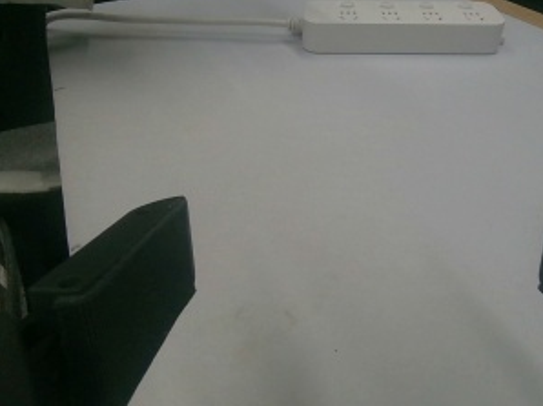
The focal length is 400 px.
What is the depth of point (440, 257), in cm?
21.1
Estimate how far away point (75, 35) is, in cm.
40.7
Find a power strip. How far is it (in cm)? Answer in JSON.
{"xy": [347, 28], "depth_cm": 37.8}
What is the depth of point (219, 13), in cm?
46.5
